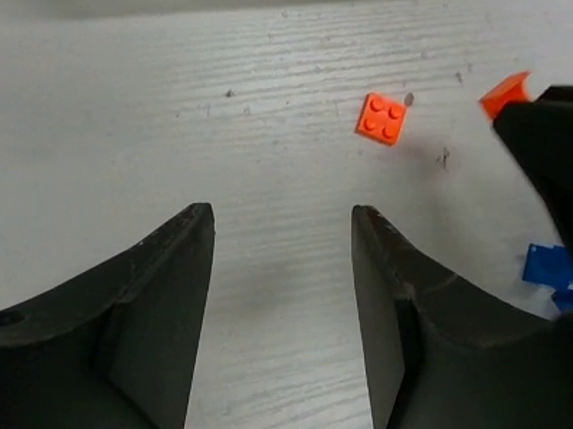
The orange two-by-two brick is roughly 1.6 centimeters across.
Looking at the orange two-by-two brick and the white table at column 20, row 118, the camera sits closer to the white table.
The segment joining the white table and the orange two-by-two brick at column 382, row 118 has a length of 12.8 centimeters.
